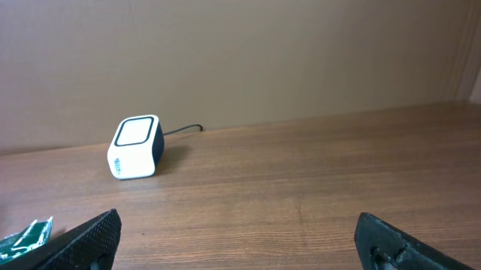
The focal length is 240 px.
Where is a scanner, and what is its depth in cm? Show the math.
Pixel: (135, 146)
Edge pixels: (109, 147), (164, 147)
Span in pixels = 164 - 109 = 55 px
Actual span: about 10.5 cm
Depth = focal length * actual span / span in pixels = 240 * 10.5 / 55 = 45.8 cm
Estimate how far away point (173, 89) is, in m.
0.592
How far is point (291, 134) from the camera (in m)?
0.553
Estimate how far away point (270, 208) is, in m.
0.355
